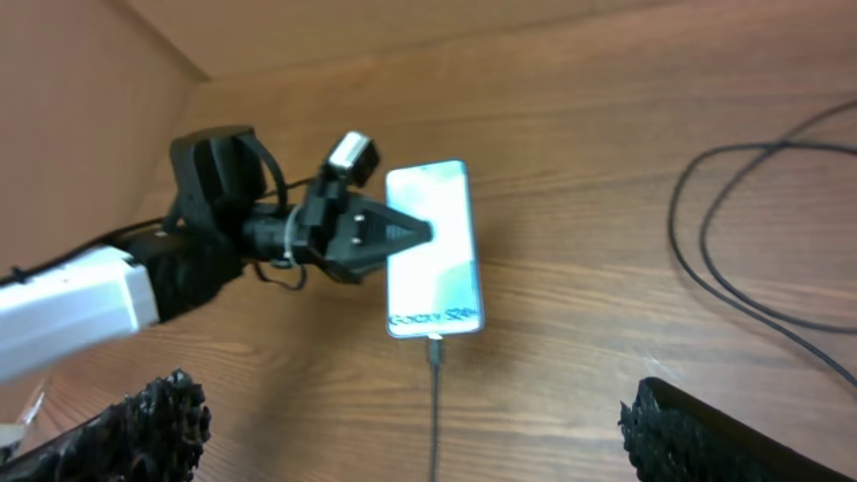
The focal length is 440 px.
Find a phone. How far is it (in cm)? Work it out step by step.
Location: (433, 272)
Edges: (421, 164), (436, 334)
Size in pixels = √((436 − 421)² + (334 − 164)²) = 171 px
Actual size ≈ 15.4 cm
Depth = focal length × actual size ÷ size in pixels = 440 × 15.4 ÷ 171 = 39.6 cm
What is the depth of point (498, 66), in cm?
64.1
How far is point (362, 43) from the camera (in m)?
0.769
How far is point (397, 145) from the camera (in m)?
0.661
